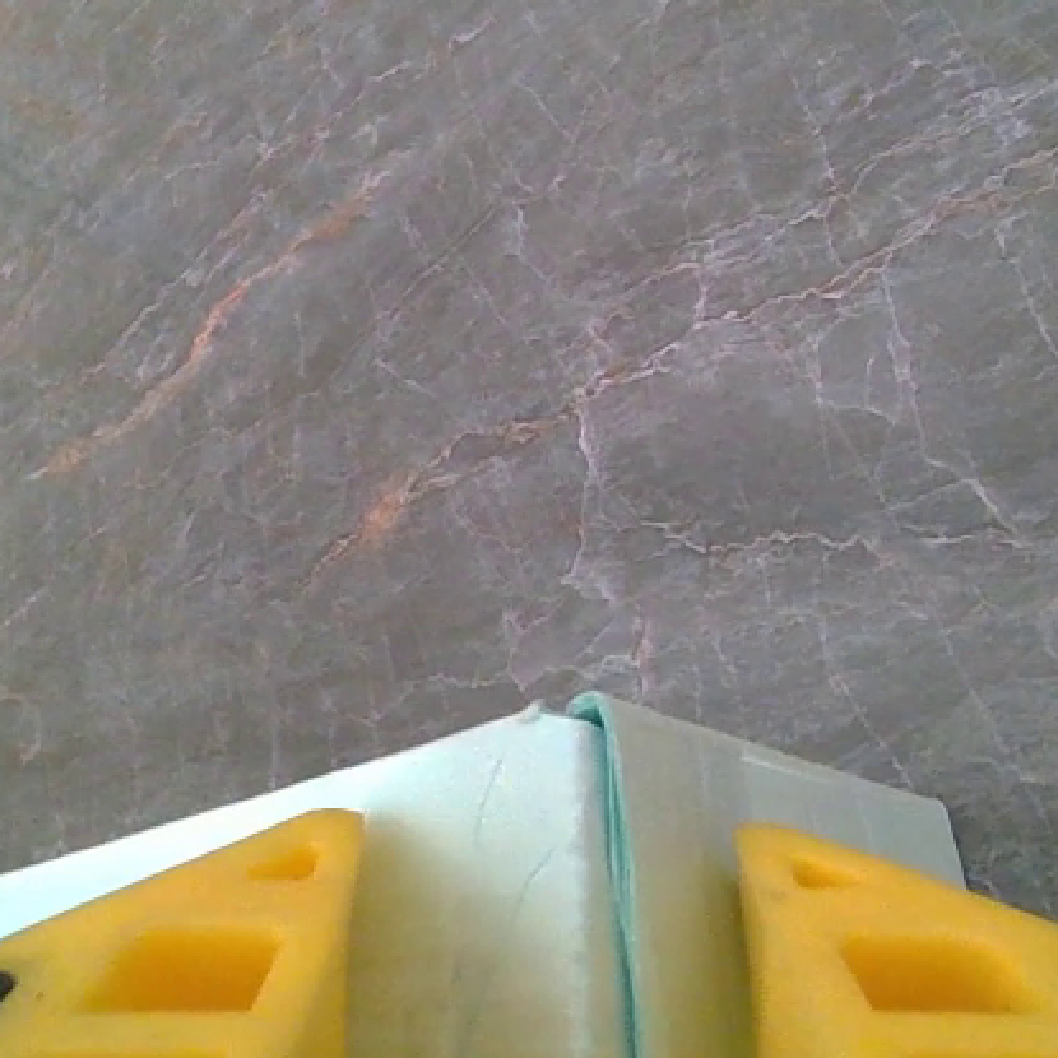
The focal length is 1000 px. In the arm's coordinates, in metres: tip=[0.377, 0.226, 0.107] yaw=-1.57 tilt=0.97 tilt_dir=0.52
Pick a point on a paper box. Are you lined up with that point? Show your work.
Paper box: at (490, 870)
Going straight down, the gripper lands at: (567, 868)
Offset right in the image ≈ 0.001 m
Offset up in the image ≈ 0.000 m
Image right, in the arm's axes = (cos(yaw), sin(yaw)) = (cos(-1.57), sin(-1.57)) = (0.001, -1.000)
Image up, in the arm's axes = (-sin(yaw), cos(yaw)) = (1.000, 0.001)
Move = offset right × image right + offset up × image up = 0.001 × (0.001, -1.000) + 0.000 × (1.000, 0.001) = (0.000, -0.001) m
Target = tip + move = (0.377, 0.226) + (0.000, -0.001) = (0.377, 0.225) m
Distance to move = √(0.000² + (-0.001)²) = 0.001 m
Lined up (within 0.02 m)? 0.001 < 0.02, so yes
